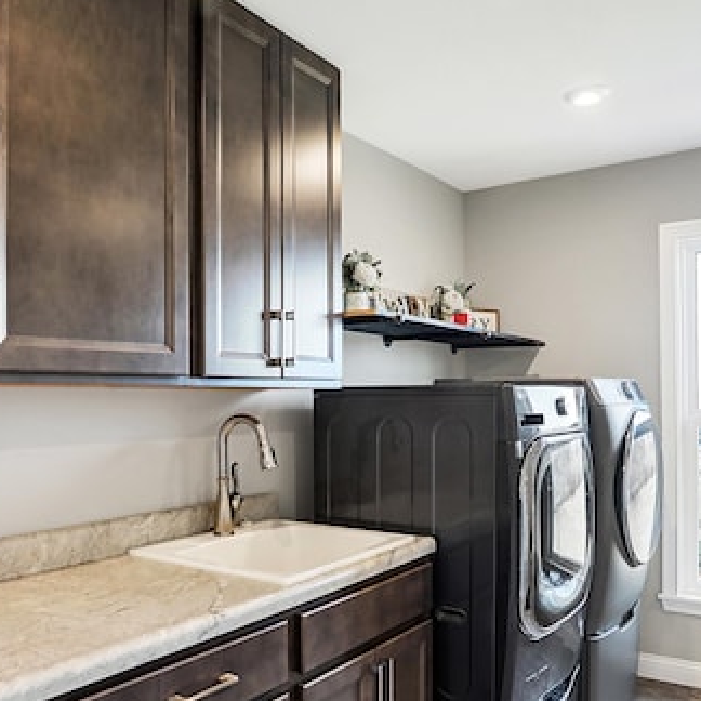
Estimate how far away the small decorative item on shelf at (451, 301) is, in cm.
329.7
